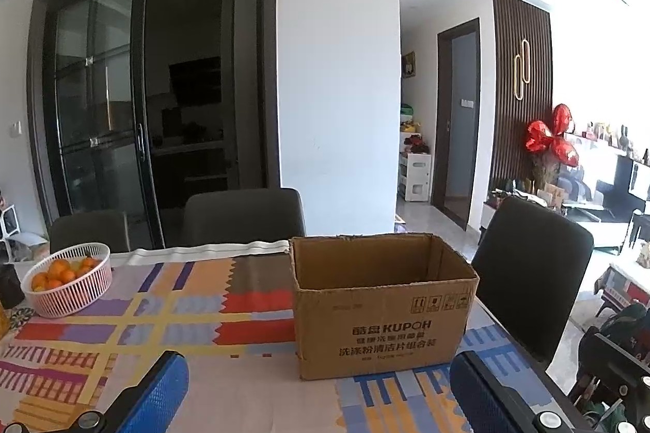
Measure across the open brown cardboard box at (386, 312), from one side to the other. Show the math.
Actual size ≈ 20.5 cm
Edge pixels: (382, 235), (390, 371)
Size in the image = √((390 - 382)² + (371 - 235)²) = 136 px
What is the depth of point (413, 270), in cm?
51.7
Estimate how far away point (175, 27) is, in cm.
148.6
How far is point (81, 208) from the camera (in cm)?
160.6
